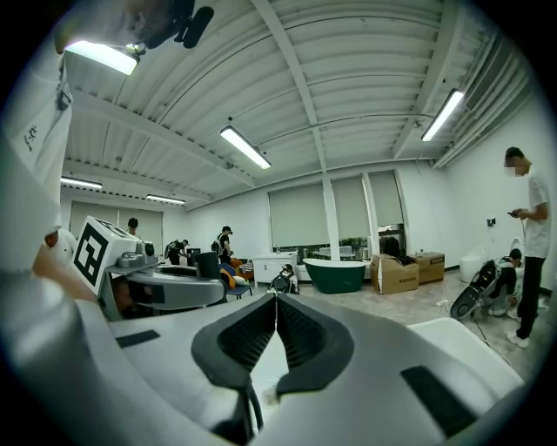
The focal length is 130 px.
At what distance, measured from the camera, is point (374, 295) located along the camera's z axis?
71.83 inches

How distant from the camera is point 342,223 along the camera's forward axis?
2.94 meters

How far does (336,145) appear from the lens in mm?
2181

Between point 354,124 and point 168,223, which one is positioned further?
point 168,223

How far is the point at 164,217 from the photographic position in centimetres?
385.4

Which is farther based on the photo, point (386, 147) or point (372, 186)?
point (372, 186)

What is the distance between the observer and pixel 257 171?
9.862 ft

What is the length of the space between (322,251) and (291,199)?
154.3 cm

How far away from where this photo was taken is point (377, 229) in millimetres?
2500

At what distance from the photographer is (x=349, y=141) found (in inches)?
80.93

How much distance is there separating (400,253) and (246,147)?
368.6cm

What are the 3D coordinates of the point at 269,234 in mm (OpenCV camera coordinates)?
(-253, 194, 3502)

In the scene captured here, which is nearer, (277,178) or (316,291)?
(316,291)

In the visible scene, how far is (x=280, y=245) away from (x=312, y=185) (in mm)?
1776

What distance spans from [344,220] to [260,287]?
2517mm

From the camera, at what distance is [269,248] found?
349.8 cm

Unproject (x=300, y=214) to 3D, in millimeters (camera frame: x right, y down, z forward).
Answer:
(557, -325, 3312)

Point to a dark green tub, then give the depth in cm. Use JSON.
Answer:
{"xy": [336, 272], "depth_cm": 217.2}
